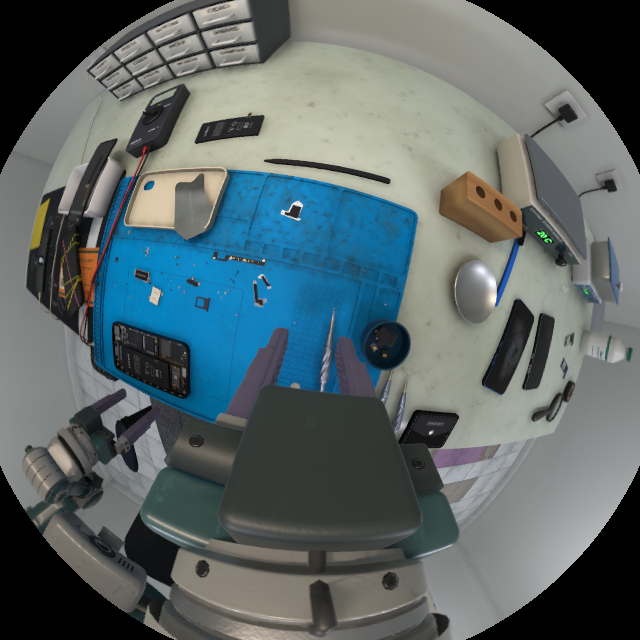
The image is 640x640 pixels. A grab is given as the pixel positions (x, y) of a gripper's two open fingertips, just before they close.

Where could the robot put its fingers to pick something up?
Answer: [[146, 325], [148, 387]]

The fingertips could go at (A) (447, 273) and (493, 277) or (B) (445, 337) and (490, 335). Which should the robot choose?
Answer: A

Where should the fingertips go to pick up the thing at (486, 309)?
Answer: [[472, 256], [472, 326]]

